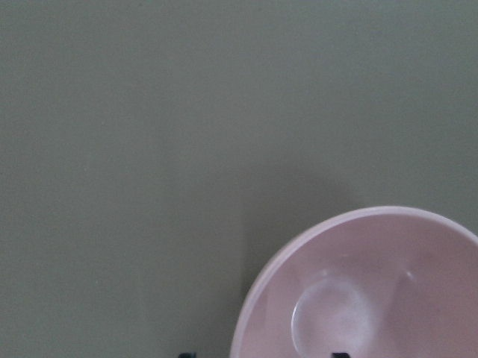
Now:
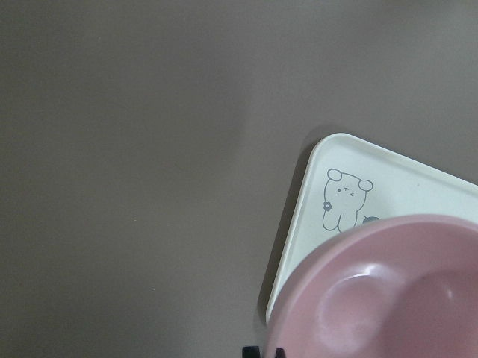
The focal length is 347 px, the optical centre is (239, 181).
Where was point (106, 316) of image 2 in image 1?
out of view
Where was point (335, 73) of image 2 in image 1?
out of view
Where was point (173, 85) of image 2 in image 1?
out of view
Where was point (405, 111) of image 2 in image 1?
out of view
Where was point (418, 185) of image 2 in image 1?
out of view
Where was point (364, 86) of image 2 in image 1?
out of view
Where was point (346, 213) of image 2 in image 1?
out of view
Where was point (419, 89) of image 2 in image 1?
out of view
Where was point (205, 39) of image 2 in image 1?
out of view
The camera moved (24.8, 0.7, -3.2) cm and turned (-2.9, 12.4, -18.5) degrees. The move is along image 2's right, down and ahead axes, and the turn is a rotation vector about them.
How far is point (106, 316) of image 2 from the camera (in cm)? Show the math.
Match in image 1: out of view, so can't triangulate
Estimated depth ≈ 29.5 cm
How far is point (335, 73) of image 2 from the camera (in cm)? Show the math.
Match in image 1: out of view, so can't triangulate
Estimated depth ≈ 35.4 cm
